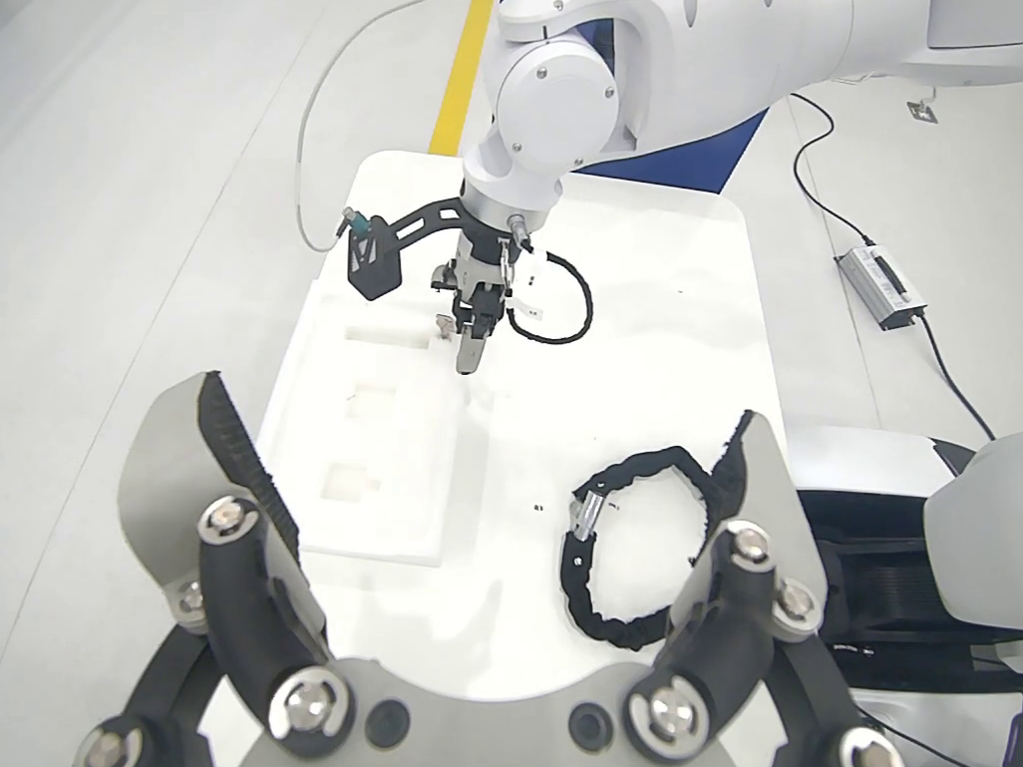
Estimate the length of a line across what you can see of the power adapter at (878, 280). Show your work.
Actual span ≈ 28.4 cm
Endpoints: (856, 248), (909, 324)
Apparent span = √((909 − 856)² + (324 − 248)²) = 93 px
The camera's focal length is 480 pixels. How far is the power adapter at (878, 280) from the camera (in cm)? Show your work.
Distance from the camera = focal length × actual span / apparent span = 480 × 28.4 / 93 = 146.6 cm
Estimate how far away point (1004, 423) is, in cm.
129.8
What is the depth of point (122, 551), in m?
1.005
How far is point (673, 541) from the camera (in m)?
0.494
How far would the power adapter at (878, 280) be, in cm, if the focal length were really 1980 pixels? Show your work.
Distance from the camera = focal length × actual span / apparent span = 1980 × 28.4 / 93 = 604.6 cm
